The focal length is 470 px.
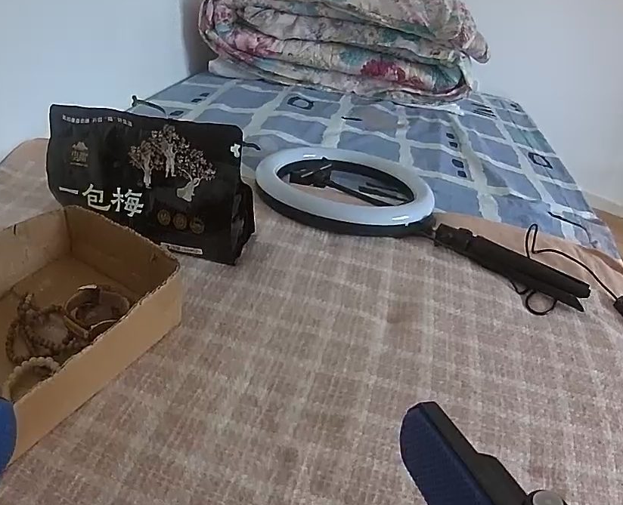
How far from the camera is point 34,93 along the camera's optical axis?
640mm

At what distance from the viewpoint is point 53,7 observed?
0.620 meters

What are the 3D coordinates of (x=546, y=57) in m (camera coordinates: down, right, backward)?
(-0.675, 0.874, -1.407)

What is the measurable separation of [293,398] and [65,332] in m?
0.200

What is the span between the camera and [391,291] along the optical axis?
47.8cm

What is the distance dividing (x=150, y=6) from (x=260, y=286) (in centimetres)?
82.4

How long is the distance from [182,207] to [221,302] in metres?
0.106

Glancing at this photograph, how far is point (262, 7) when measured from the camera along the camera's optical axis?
3.494 ft

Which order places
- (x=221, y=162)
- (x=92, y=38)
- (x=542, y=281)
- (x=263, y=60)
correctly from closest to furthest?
(x=221, y=162)
(x=542, y=281)
(x=92, y=38)
(x=263, y=60)

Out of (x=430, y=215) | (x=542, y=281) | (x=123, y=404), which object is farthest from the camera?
(x=430, y=215)

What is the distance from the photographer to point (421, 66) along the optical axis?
3.665ft

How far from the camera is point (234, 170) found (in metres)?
0.430

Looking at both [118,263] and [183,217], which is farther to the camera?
[183,217]

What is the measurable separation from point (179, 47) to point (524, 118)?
1032 mm

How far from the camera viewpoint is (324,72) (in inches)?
45.21

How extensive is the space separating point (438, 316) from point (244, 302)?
194 millimetres

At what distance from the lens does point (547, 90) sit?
146.8 cm

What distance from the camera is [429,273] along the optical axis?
515 millimetres

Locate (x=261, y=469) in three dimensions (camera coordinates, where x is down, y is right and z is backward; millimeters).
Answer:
(148, -28, -292)

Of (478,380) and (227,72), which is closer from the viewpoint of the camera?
(478,380)

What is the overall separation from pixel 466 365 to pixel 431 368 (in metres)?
0.039

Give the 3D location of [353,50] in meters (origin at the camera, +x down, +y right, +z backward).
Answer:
(-0.515, 0.127, -1.118)

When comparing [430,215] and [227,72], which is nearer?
[430,215]
